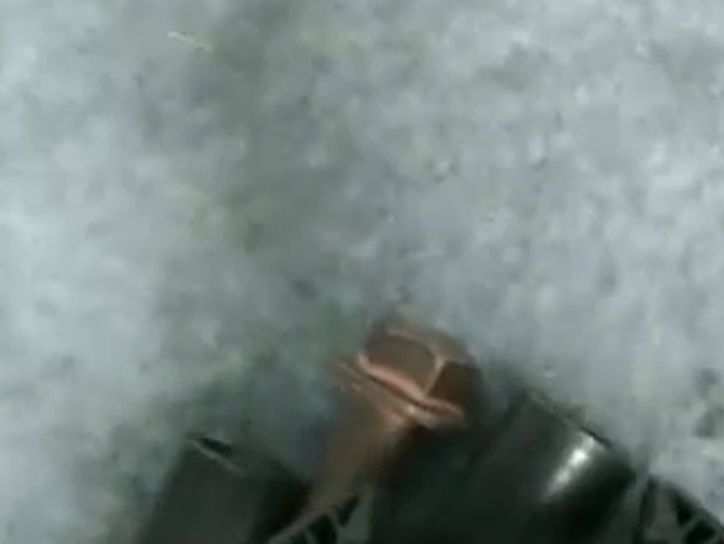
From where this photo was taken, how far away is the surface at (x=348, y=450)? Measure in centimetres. It's roughly 12.6 cm from the lens.
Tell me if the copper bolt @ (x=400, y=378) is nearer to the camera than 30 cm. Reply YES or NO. YES
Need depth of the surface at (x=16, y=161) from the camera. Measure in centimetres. Approximately 18.0 cm.
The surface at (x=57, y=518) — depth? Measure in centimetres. Its depth is about 15.7 cm.
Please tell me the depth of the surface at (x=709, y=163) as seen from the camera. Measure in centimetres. That's 13.0 cm.
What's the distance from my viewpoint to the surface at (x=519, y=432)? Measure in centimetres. It's 11.5 cm away.
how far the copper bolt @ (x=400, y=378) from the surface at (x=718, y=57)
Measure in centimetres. Around 6.1 cm, point to point.
